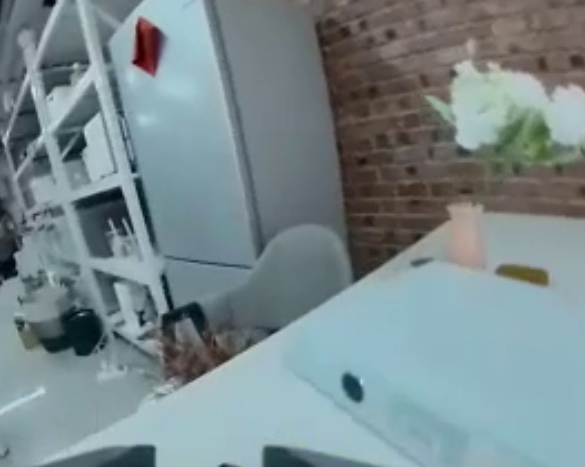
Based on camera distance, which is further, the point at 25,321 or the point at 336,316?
the point at 25,321

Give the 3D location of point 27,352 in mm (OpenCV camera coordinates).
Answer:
(-1875, 832, 1824)

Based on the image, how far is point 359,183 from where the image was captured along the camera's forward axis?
1354mm

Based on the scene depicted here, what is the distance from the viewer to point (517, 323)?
288 millimetres

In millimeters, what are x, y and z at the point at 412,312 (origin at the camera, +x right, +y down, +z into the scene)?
(122, 76, 332)

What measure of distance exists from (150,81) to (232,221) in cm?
53.4

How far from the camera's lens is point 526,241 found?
693 millimetres

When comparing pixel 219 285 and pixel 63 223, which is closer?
pixel 219 285

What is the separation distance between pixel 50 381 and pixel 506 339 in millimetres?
2133

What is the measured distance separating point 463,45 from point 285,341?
1077 millimetres

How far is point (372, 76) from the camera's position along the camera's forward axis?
119.8 centimetres

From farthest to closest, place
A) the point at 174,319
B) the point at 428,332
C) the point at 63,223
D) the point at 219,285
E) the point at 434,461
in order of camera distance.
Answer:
the point at 63,223 → the point at 219,285 → the point at 174,319 → the point at 428,332 → the point at 434,461

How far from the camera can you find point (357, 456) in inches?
9.24

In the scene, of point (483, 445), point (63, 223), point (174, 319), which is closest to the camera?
point (483, 445)

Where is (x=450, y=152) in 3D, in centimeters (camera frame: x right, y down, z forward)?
(52.9, -27.3, 111.9)

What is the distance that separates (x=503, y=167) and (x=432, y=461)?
106.3 cm

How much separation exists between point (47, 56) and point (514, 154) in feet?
7.123

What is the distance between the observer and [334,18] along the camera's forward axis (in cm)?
120.5

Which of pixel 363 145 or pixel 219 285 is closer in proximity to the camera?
pixel 219 285

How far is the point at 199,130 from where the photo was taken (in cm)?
91.5

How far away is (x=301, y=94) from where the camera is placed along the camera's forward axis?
1.112 meters

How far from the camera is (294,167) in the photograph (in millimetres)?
1072

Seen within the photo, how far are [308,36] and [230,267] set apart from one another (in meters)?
0.861
